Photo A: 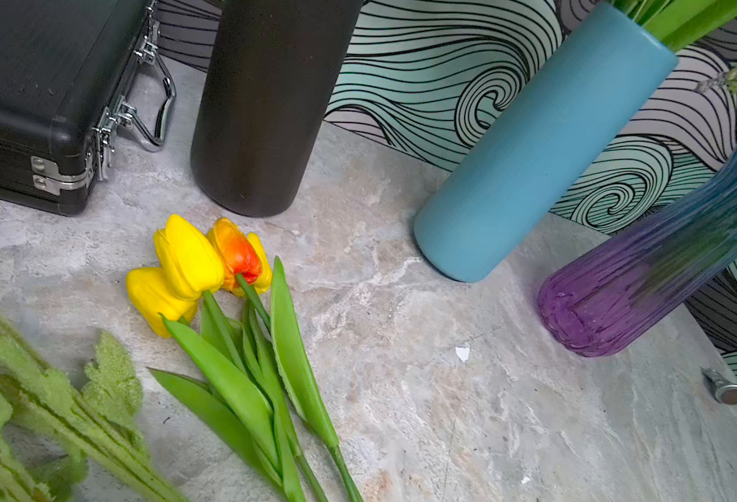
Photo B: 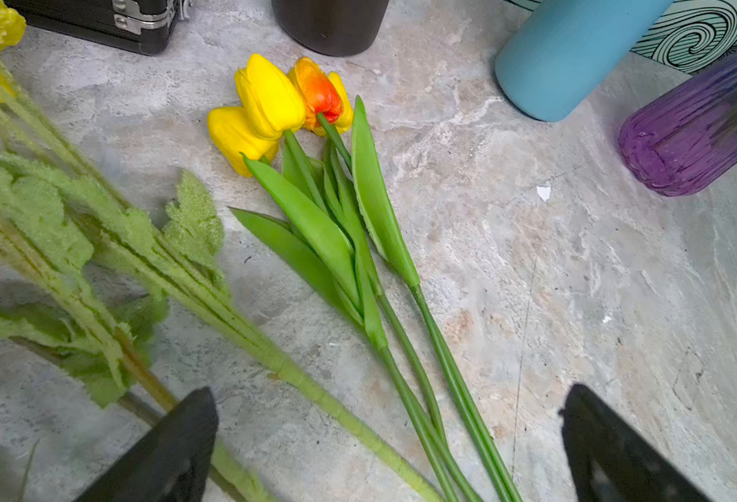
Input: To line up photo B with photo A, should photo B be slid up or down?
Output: Down.
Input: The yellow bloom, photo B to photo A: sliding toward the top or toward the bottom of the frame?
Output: Toward the bottom.
